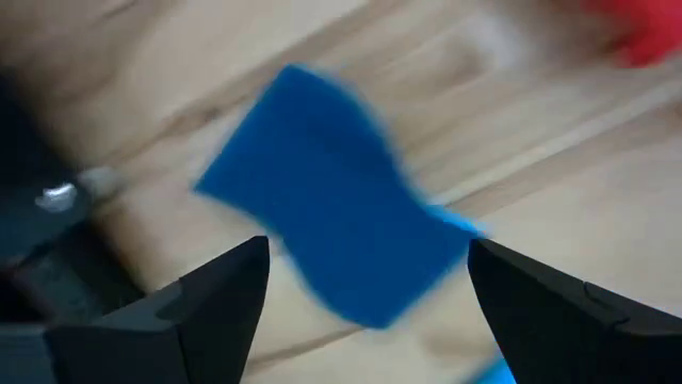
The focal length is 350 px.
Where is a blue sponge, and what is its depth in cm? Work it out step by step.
Pixel: (336, 235)
Endpoints: (245, 117), (432, 285)
Size in pixels = √((432 - 245)² + (285 - 117)²) = 251 px
True size ≈ 11.7 cm
Depth = focal length · true size / size in pixels = 350 · 11.7 / 251 = 16.3 cm
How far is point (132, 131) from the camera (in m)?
0.14
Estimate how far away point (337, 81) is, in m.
0.14
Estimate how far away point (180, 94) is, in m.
0.14
